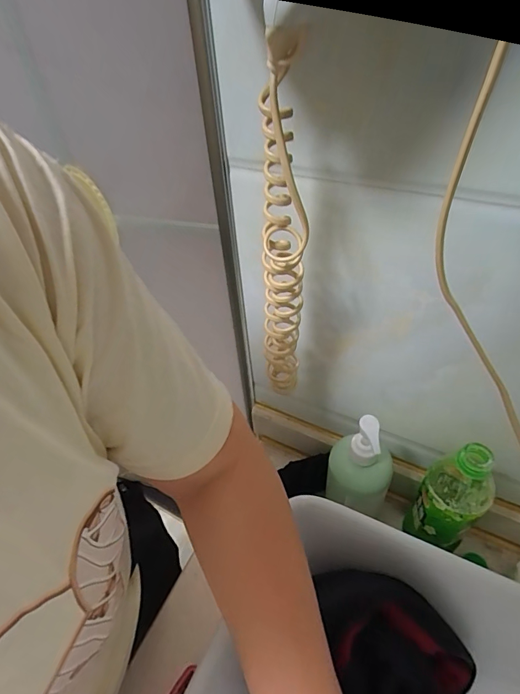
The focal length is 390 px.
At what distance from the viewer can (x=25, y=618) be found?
6.07 inches

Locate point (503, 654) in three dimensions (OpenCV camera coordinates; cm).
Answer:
(22.1, 27.9, 35.9)

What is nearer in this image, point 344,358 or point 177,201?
point 344,358

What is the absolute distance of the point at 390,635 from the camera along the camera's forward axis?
32.8 cm

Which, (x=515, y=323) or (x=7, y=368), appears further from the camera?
(x=515, y=323)

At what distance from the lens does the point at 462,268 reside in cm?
30.6

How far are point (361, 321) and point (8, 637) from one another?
0.33 m

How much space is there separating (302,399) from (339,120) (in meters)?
0.33

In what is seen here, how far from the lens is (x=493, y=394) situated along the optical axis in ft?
1.24

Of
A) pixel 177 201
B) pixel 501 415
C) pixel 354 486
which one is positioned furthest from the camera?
pixel 177 201

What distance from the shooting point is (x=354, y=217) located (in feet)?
1.03

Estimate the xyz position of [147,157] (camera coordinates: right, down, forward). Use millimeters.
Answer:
(-148, -250, 521)

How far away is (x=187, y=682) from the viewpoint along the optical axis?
0.40 m

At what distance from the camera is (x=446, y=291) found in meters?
0.22

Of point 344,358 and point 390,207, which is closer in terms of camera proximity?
point 390,207

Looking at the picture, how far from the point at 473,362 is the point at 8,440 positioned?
1.174 ft

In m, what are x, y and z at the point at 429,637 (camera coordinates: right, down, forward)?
(0.145, 0.248, 0.338)

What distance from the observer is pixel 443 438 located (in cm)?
44.5

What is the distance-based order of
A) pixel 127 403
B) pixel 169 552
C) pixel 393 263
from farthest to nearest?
pixel 169 552
pixel 393 263
pixel 127 403

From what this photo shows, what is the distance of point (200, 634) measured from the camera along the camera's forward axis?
1.477ft

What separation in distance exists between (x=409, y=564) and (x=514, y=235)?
1.002 feet

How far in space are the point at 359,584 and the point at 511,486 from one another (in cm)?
21.5

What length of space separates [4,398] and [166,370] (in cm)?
9.4
